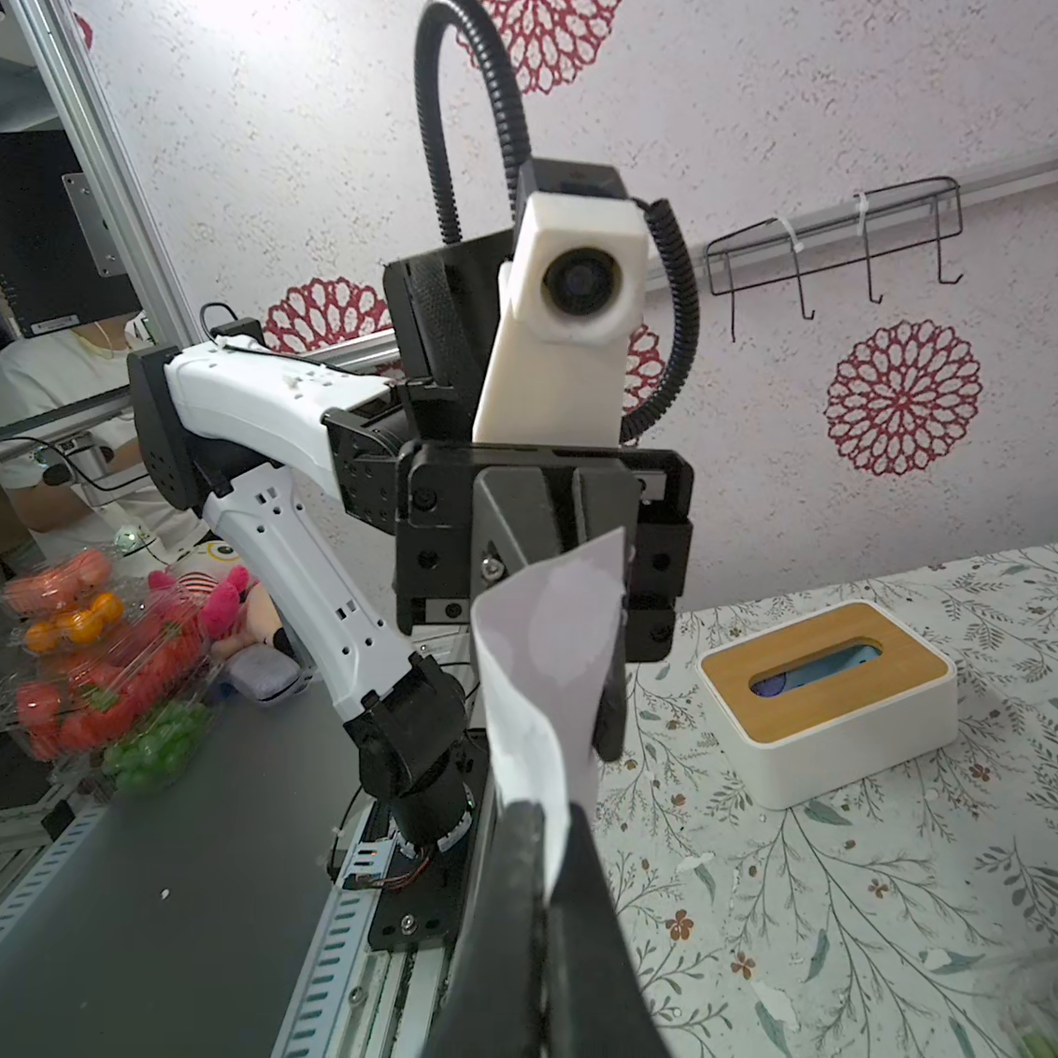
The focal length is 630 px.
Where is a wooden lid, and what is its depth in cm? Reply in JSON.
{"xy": [773, 717], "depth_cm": 49.5}
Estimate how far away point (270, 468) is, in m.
0.484
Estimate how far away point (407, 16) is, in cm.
62.1
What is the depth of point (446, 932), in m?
0.462
